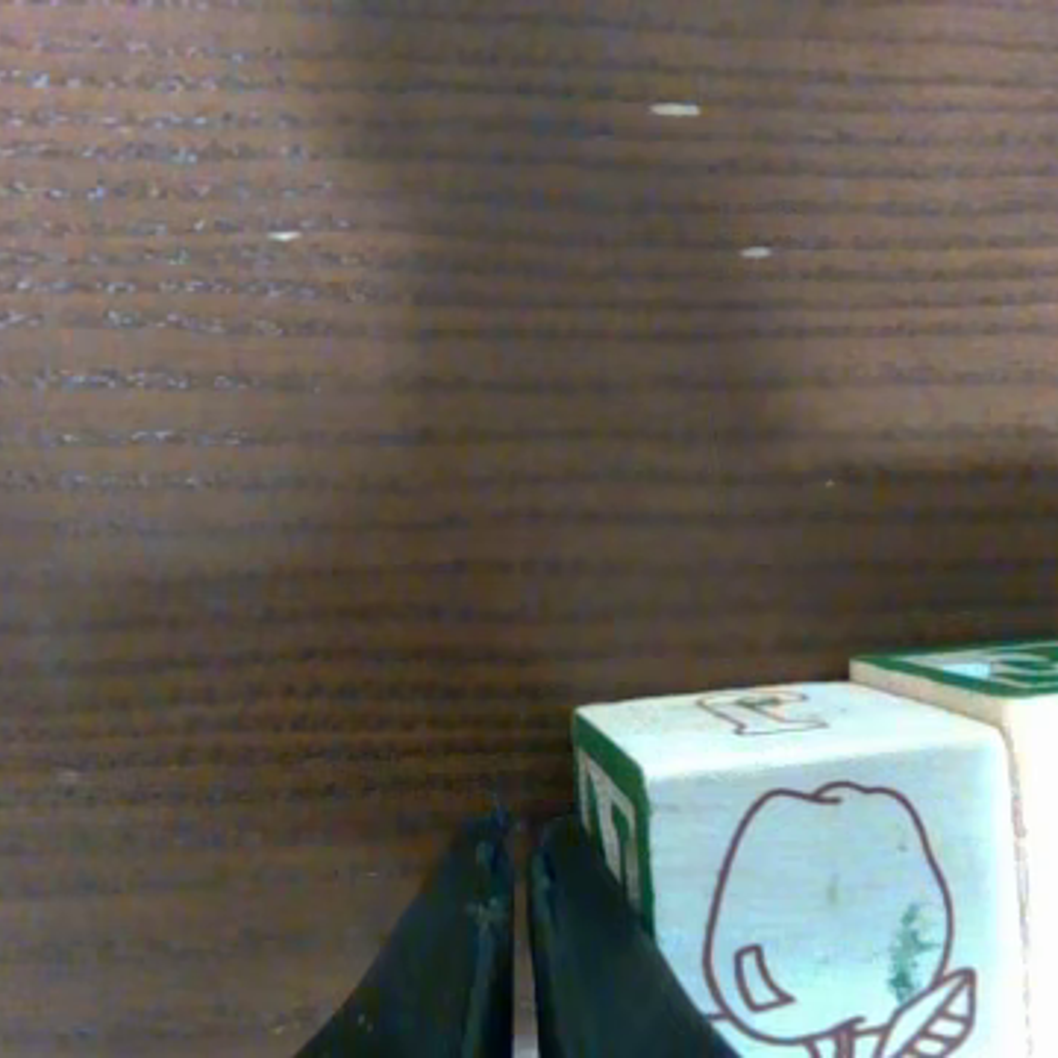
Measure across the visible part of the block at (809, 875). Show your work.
True size ≈ 3.3 cm
Endpoints: (623, 885), (1013, 865)
Size in pixels = √((1013 - 623)² + (885 - 865)²) = 391 px
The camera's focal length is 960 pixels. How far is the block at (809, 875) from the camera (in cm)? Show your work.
Depth = focal length · true size / size in pixels = 960 · 3.3 / 391 = 8.1 cm
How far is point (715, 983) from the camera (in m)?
0.08
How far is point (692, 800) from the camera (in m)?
0.08
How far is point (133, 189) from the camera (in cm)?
9.5
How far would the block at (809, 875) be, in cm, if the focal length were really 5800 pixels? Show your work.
Depth = focal length · true size / size in pixels = 5800 · 3.3 / 391 = 49.0 cm
